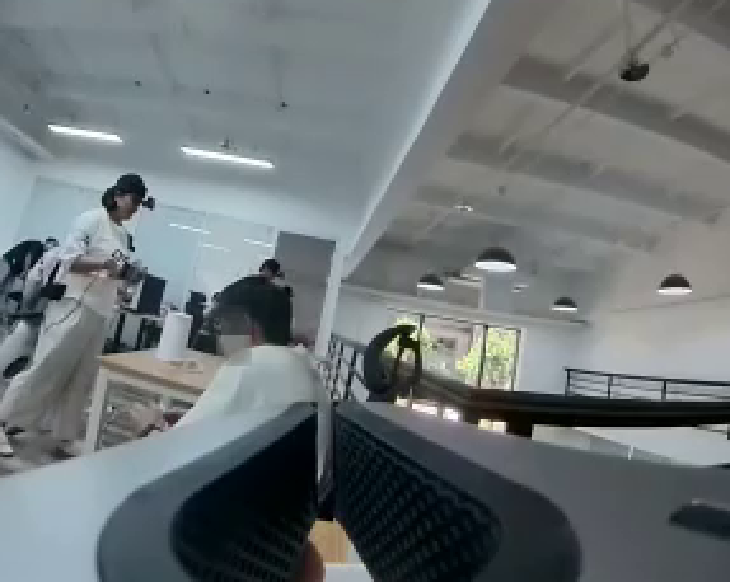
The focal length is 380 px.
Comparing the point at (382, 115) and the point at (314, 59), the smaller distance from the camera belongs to the point at (314, 59).
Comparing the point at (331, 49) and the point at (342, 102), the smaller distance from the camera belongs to the point at (331, 49).
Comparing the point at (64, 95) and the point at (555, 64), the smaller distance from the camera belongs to the point at (555, 64).
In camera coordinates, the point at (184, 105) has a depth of 4.45 meters.
